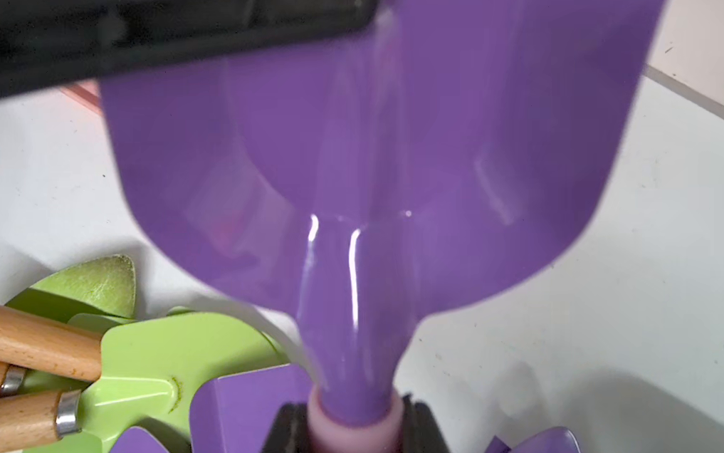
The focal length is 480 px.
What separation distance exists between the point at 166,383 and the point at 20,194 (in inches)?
5.83

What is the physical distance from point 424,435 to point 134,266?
260 mm

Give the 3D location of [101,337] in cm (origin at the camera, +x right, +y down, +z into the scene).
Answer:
(-13.9, 5.4, 26.0)

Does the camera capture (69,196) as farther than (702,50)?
No

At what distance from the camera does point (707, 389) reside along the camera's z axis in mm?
376

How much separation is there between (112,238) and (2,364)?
8.2 centimetres

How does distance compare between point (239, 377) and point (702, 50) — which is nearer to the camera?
point (239, 377)

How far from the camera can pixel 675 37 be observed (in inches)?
18.75

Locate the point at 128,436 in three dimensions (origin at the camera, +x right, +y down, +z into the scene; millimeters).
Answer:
(-117, 96, 251)

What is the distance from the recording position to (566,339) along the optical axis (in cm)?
35.9

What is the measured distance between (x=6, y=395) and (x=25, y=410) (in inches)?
0.81

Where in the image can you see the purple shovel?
(477, 27)

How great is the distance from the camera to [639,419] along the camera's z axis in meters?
0.36

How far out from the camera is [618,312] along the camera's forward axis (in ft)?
1.24

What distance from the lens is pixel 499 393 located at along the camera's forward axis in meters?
0.34

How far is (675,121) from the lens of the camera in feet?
1.49

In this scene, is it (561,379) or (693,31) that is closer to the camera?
(561,379)

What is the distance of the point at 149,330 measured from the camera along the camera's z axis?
0.27m
